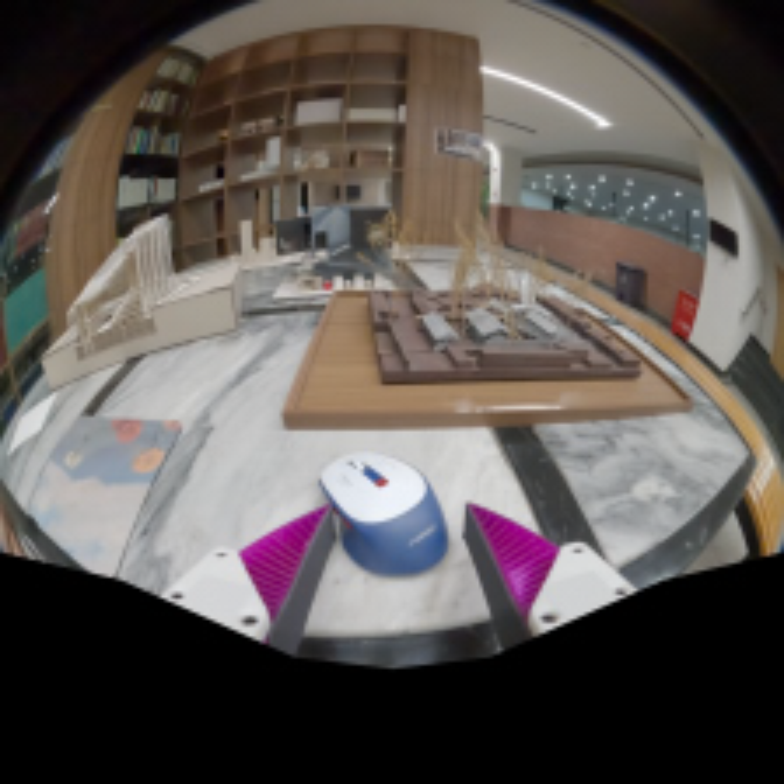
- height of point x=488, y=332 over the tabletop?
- Its height is 5.1 cm.
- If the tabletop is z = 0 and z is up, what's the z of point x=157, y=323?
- It's 5.2 cm up.
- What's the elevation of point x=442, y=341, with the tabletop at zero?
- Its height is 3.9 cm.
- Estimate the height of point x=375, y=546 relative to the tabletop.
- It's 2.9 cm up.
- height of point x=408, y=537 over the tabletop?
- It's 3.3 cm up.
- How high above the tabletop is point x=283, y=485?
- Its height is 0.0 cm.
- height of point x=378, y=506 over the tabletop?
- Its height is 4.0 cm.
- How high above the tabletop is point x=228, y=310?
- It's 4.2 cm up.
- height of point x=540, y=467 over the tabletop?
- Its height is 0.0 cm.
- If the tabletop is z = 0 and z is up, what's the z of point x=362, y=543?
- Its height is 2.6 cm.
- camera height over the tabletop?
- The camera is at 19.4 cm.
